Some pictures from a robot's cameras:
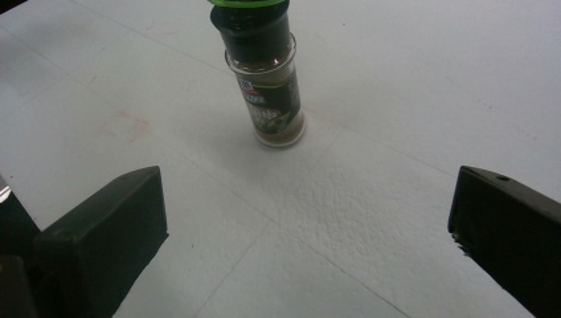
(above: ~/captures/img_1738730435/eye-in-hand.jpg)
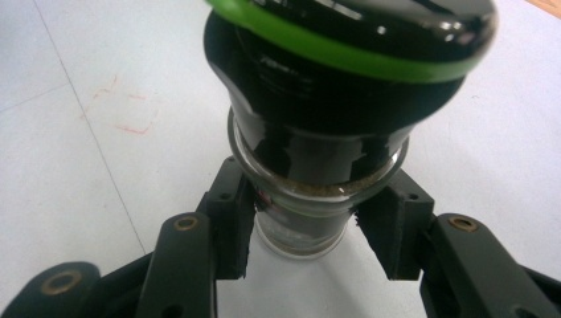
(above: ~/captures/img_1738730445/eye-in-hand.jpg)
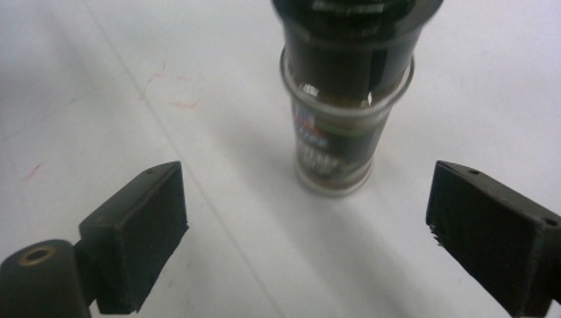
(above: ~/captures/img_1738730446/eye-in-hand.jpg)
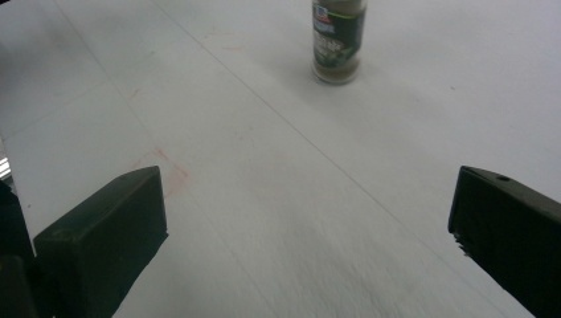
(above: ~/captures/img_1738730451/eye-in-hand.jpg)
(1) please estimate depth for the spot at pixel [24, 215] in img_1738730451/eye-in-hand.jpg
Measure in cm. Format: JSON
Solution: {"result_cm": 21.4}
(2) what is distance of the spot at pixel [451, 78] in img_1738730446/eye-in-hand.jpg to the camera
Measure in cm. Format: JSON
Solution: {"result_cm": 17.9}
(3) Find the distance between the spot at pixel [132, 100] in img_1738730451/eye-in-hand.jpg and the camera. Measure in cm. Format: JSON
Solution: {"result_cm": 26.3}
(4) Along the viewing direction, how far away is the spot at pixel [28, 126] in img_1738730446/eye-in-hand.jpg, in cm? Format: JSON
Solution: {"result_cm": 19.6}
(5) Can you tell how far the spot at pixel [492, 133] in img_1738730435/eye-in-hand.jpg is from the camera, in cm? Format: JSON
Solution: {"result_cm": 20.4}
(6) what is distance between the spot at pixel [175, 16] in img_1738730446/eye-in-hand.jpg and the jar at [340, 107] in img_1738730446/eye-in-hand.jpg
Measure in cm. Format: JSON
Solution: {"result_cm": 20.6}
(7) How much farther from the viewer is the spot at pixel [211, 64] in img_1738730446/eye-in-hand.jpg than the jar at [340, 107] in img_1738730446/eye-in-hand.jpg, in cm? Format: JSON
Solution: {"result_cm": 12.0}
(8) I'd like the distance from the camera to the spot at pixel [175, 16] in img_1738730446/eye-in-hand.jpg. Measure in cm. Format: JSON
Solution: {"result_cm": 23.3}
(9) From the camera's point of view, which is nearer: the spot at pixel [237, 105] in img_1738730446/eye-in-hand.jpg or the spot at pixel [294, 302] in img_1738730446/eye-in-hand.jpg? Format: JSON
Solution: {"result": "spot at pixel [294, 302] in img_1738730446/eye-in-hand.jpg"}
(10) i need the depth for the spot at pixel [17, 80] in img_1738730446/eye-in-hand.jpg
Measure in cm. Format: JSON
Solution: {"result_cm": 21.8}
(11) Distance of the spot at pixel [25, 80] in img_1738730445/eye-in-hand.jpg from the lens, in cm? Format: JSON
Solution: {"result_cm": 17.9}
